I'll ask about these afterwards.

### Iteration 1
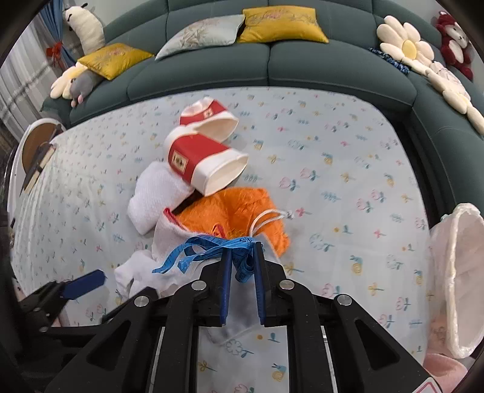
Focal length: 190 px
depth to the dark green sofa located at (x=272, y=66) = 581 mm
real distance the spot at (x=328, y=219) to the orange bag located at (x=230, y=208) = 107 mm

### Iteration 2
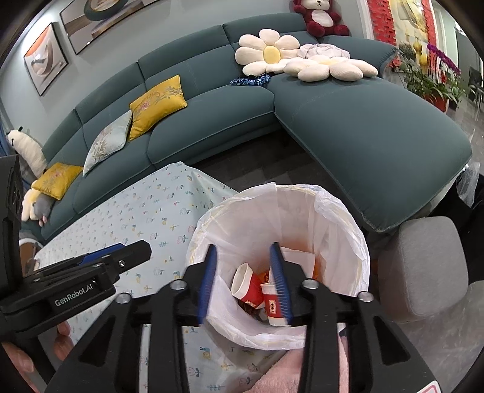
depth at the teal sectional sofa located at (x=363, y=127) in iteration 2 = 437 mm
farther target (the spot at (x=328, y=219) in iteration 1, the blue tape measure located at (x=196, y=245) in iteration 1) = the spot at (x=328, y=219) in iteration 1
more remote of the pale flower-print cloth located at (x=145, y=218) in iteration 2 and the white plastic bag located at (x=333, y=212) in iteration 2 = the pale flower-print cloth
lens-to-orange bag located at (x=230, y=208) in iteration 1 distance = 185 mm
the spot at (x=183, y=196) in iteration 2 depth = 409 mm
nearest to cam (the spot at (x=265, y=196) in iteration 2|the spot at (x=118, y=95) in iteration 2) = the spot at (x=265, y=196) in iteration 2
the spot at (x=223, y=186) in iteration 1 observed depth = 196 mm
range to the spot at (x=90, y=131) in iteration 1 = 384 mm
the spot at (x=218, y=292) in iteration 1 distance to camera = 77 mm
